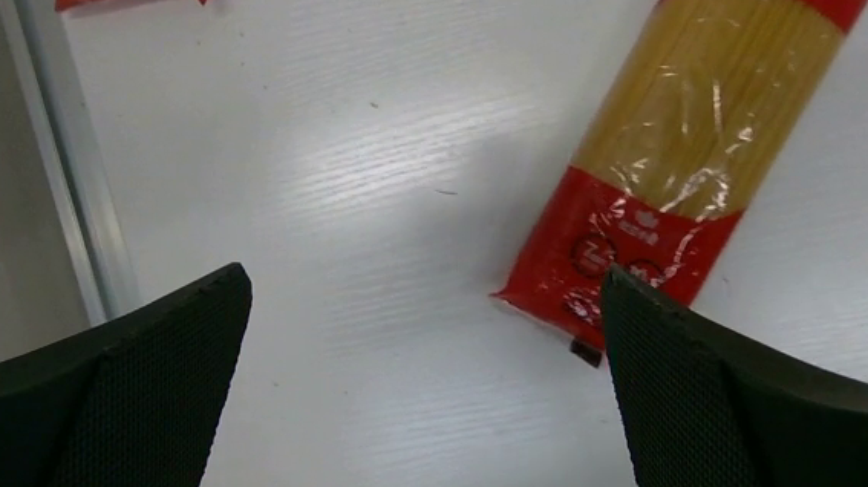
Input: Would moving the red-ended spaghetti pack @ <721, 94> a bit to the right, as the camera sees it, bring it sideways closer to the metal rail @ <48, 109>?
Output: no
Input: To centre the red-ended spaghetti pack @ <721, 94> in the photo, should the red-ended spaghetti pack @ <721, 94> be slid right or left, as seen from the camera?
Output: left
Input: If the camera were level and pointing due south, would the metal rail @ <48, 109> be toward the east or west?
Output: east
